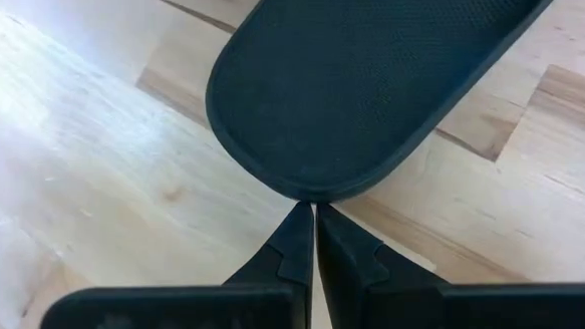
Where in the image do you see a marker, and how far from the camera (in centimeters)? Not in this picture.
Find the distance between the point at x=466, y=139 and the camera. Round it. Roughly 13 centimetres.
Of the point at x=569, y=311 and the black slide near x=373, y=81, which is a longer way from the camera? The black slide near x=373, y=81.
